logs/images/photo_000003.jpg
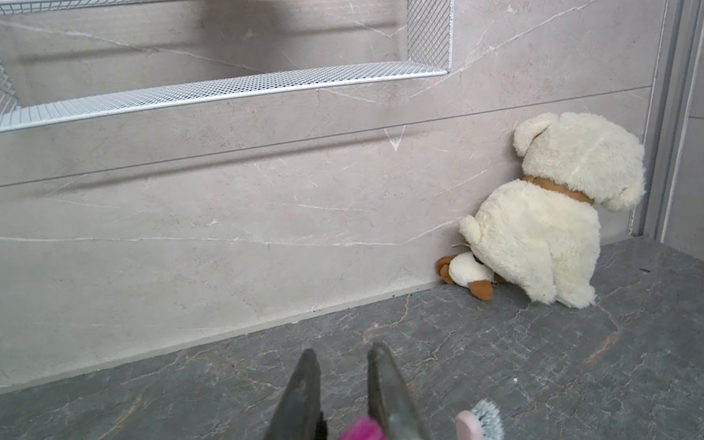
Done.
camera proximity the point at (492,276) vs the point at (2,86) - the point at (2,86)
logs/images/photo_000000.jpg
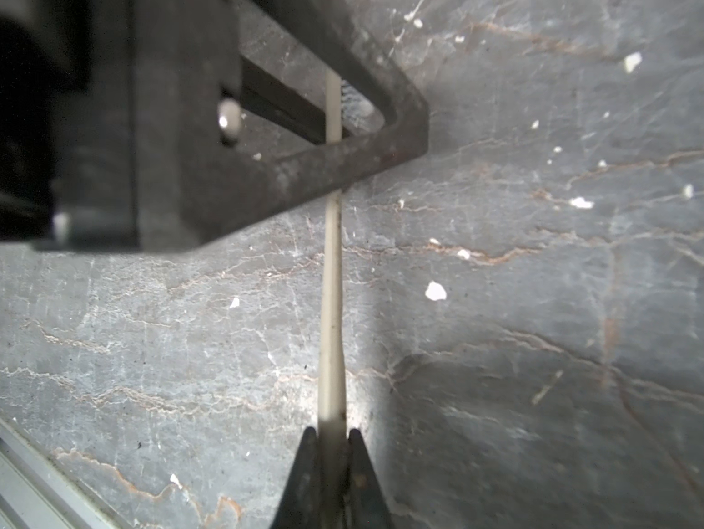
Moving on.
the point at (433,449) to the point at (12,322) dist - 32.1 centimetres
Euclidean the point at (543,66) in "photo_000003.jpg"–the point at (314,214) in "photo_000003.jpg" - 38.1 centimetres
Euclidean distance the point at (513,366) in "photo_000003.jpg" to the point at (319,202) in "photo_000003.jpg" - 28.4 centimetres
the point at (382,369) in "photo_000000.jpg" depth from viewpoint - 12.4 centimetres
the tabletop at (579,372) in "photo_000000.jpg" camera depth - 10.2 centimetres
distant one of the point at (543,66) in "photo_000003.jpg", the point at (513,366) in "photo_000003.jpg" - the point at (543,66) in "photo_000003.jpg"
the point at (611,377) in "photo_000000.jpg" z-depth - 9.9 centimetres
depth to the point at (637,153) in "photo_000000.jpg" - 10.5 centimetres
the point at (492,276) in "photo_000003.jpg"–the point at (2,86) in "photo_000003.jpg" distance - 58.8 centimetres
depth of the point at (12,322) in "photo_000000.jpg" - 22.9 centimetres
